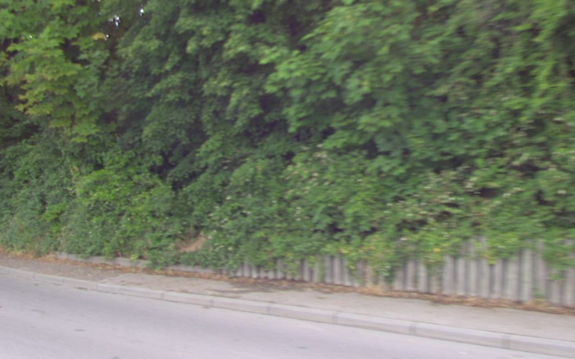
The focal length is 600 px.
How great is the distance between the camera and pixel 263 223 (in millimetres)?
9790

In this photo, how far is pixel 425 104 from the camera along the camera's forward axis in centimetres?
841

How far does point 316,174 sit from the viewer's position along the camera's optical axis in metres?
9.18

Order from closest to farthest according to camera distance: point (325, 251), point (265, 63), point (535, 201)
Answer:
1. point (535, 201)
2. point (325, 251)
3. point (265, 63)

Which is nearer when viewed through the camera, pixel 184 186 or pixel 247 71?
pixel 247 71

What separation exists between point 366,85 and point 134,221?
18.9ft

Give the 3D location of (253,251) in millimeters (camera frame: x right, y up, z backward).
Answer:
(-570, -1140, -9774)

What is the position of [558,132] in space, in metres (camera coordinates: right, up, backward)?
(3.37, 0.58, -7.57)

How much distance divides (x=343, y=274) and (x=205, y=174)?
3.65m

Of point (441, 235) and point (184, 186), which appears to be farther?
point (184, 186)

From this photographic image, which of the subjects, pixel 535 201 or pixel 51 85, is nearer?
pixel 535 201

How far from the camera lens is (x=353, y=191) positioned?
8847 millimetres

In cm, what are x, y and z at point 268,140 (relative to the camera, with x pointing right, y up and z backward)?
(-34, 66, -1035)

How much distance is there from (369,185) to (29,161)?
9026 millimetres

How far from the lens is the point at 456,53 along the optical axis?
27.6 ft

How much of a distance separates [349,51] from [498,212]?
2841mm

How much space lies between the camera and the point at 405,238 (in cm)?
846

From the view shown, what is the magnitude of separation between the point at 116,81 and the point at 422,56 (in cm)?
590

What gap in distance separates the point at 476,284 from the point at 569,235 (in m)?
1.27

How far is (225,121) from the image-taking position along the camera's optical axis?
1064cm

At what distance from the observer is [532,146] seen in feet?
27.1

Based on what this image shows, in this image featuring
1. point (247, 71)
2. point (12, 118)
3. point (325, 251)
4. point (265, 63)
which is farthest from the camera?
point (12, 118)

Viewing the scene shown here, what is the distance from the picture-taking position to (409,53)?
7932mm
